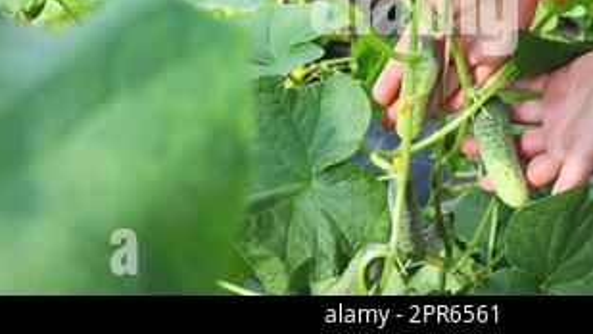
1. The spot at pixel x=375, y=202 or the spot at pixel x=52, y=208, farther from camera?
The spot at pixel x=375, y=202
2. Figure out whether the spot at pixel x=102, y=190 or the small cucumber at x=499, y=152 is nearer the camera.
The spot at pixel x=102, y=190
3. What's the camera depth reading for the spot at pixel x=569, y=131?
1.42 meters
